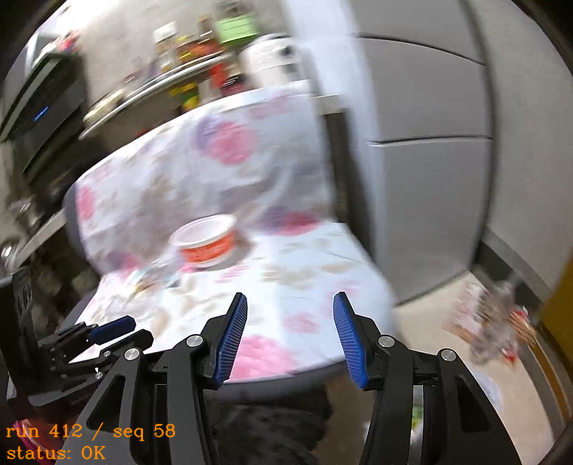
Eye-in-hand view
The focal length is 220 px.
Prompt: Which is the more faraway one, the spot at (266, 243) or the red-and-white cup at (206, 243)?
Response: The spot at (266, 243) is the farther one.

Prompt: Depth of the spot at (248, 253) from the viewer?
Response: The spot at (248, 253) sits about 474 millimeters away.

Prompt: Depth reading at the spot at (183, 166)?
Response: 454 millimeters.

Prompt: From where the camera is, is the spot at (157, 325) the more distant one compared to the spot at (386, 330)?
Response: yep

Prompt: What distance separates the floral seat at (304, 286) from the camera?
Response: Looks like 335 millimeters.

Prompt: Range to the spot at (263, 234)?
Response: Maybe 536 millimeters.

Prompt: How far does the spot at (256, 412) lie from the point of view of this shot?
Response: 216 millimeters, roughly.

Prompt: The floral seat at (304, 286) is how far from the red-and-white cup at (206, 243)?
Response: roughly 209 millimeters

